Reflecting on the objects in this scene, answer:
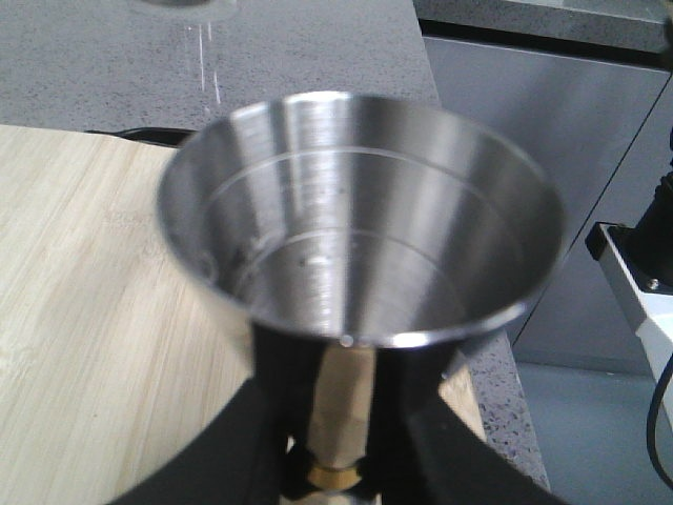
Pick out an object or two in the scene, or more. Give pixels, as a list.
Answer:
- gold band (337, 479)

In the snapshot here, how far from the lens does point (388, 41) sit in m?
0.516

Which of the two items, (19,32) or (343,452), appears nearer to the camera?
(343,452)

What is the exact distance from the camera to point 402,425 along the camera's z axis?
0.070 metres

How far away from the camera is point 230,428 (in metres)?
0.068

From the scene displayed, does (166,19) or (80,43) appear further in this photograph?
(166,19)

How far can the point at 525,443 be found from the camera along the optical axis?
206 millimetres

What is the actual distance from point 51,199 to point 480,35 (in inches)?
24.70

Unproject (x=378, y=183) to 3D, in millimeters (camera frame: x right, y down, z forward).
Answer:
(8, -9, 100)

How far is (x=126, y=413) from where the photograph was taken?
0.575 ft

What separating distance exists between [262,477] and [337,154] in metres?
0.056

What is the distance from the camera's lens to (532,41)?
720 millimetres

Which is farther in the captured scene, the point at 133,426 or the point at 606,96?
the point at 606,96

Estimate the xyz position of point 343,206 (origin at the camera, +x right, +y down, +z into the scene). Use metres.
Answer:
(0.001, -0.005, 0.103)

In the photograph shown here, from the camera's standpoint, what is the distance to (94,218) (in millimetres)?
243

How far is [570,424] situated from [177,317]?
1199 millimetres

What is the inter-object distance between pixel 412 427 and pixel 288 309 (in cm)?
4.6

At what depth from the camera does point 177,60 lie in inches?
16.50
